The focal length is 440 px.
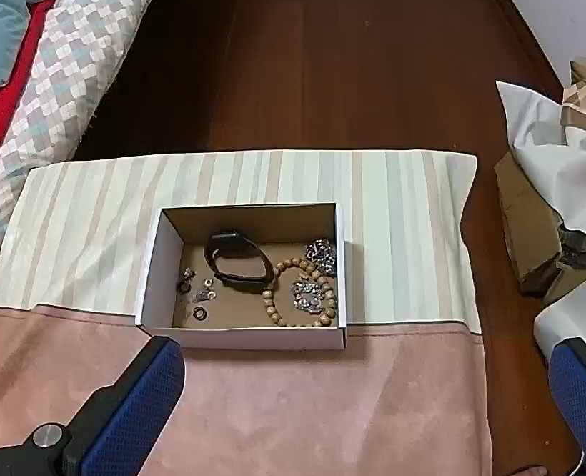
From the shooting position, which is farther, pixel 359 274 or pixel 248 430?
pixel 359 274

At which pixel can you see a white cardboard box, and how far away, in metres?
(241, 339), 0.378 metres

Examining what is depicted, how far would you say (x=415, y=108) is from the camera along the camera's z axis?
3.729 ft

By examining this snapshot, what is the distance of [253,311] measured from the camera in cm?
43.4

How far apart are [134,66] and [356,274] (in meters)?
1.255

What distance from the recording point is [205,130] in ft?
3.827

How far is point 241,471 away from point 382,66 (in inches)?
46.22

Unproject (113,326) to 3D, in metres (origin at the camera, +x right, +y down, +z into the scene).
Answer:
(-0.196, 0.095, 0.443)

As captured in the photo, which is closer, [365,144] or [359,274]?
[359,274]

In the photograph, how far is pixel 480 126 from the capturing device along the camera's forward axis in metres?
1.084

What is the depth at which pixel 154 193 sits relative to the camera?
509mm

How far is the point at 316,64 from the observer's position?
125.6 centimetres

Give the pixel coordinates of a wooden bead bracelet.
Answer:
(298, 294)

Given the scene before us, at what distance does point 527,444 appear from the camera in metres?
0.689

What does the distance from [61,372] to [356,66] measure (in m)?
1.137

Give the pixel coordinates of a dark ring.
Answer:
(199,314)

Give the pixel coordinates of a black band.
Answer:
[239,267]

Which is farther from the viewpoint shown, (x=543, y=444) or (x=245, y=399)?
(x=543, y=444)

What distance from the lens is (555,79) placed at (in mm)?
1053

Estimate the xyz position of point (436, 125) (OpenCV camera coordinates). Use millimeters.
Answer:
(377, -299, 1099)

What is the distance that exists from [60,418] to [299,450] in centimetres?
25.7
